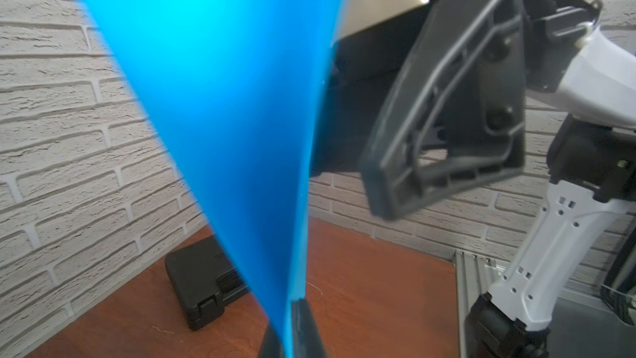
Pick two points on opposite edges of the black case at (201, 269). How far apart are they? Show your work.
True size ≈ 17.8 cm
Edges: (191, 244), (221, 315)
Size in pixels = √((221 − 191)² + (315 − 244)²) = 77 px
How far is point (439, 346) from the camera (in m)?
0.487
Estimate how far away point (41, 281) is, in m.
0.523
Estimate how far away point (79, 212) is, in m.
0.549
